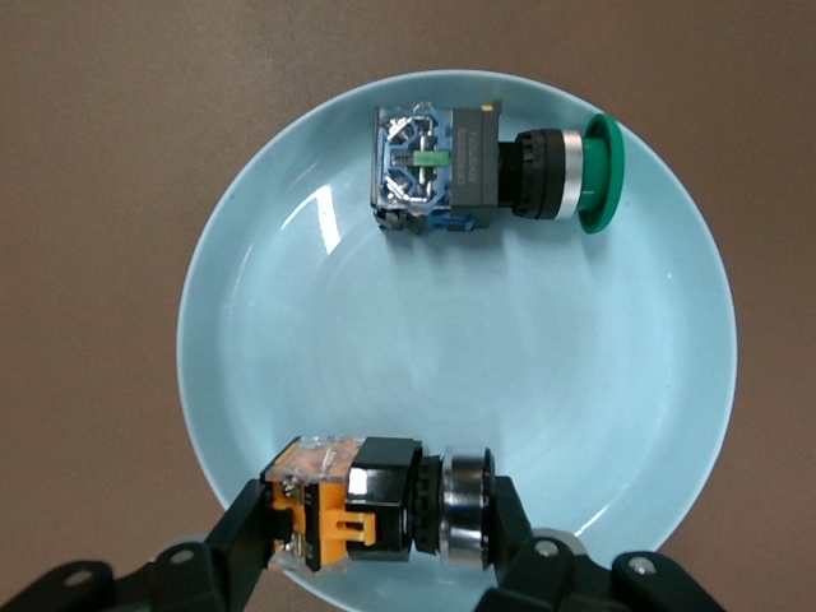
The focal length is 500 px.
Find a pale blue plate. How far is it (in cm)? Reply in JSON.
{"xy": [570, 351], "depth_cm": 17.9}
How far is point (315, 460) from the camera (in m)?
0.148
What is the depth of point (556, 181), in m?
0.155
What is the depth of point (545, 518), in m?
0.175
